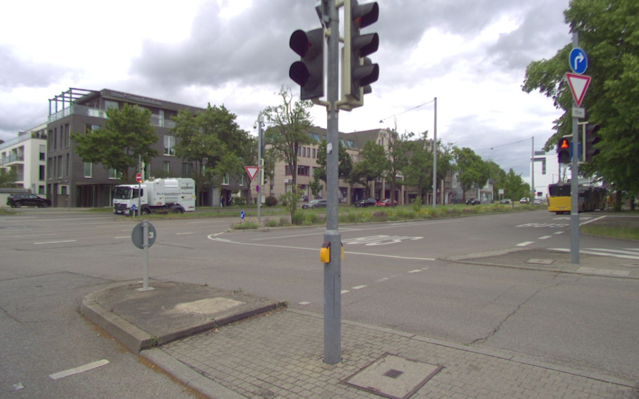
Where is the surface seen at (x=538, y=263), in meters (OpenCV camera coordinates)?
(4.52, 1.29, 8.88)

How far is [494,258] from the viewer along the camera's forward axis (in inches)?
383

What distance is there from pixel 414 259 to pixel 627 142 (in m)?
10.3

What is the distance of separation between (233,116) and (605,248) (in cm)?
4323

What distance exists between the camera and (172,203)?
3435cm

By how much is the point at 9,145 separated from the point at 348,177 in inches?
2247

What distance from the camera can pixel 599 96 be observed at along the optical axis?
16.3 m

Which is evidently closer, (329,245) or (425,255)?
(425,255)

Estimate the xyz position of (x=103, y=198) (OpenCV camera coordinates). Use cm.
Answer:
(-2655, -12, 5167)

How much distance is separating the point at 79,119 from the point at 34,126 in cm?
2628

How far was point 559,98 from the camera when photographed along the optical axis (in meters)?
20.9

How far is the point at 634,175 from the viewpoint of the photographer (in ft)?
56.2

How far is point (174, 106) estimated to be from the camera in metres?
58.5

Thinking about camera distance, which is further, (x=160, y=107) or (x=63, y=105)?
(x=160, y=107)

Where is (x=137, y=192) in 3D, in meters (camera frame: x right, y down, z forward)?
(-13.67, -0.55, 31.56)

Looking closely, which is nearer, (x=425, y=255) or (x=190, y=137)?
(x=425, y=255)

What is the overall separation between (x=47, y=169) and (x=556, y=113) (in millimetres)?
64898

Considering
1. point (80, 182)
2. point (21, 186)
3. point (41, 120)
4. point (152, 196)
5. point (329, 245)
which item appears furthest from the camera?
point (41, 120)

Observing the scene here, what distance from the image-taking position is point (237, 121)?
159 feet

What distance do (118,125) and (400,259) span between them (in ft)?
128

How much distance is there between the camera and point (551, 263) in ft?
29.2

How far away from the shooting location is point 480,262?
9171mm

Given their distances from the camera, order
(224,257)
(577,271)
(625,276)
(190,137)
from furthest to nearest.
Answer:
1. (190,137)
2. (224,257)
3. (577,271)
4. (625,276)
